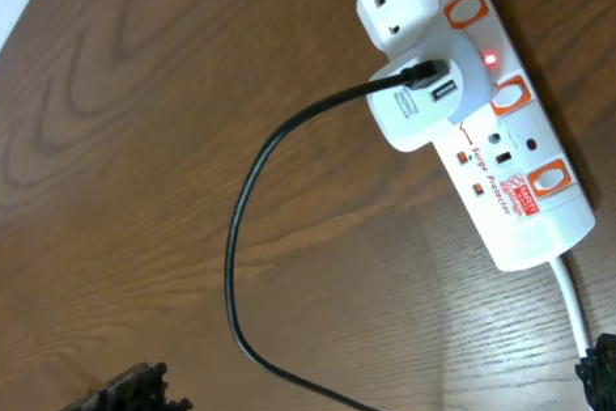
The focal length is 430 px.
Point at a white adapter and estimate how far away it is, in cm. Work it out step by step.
Pixel: (417, 113)
Edge pixels: (377, 120), (482, 61)
Apparent size = sqrt((482 - 377)**2 + (120 - 61)**2) = 120 px
Actual size ~ 6.4 cm
Depth = focal length * actual size / apparent size = 430 * 6.4 / 120 = 22.9 cm
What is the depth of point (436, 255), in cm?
32.4
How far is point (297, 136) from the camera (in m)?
0.34
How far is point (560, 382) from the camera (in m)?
0.31
